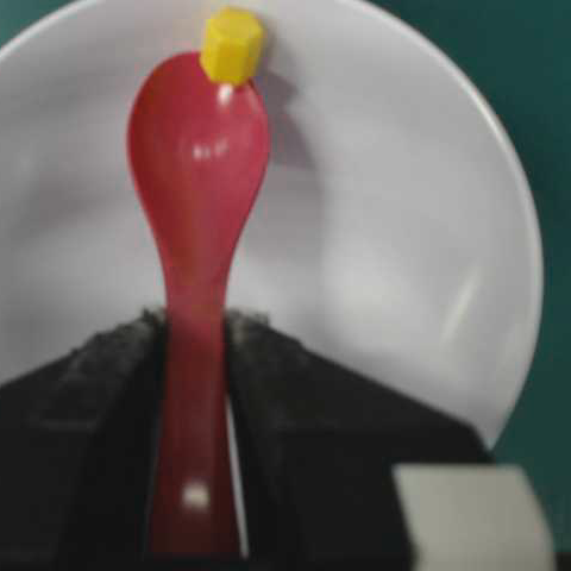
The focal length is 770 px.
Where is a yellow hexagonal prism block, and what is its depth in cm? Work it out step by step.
Position in the image: (232, 44)
Opposite edges: (204, 41), (261, 51)
Span in pixels = sqrt((261 - 204)**2 + (51 - 41)**2) = 58 px
True span ~ 1.4 cm
Depth = focal length * true span / span in pixels = 770 * 1.4 / 58 = 18.6 cm
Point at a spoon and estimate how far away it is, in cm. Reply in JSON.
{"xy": [199, 201], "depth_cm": 17.9}
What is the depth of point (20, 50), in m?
0.192
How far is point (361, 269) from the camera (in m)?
0.232
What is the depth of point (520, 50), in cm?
24.6
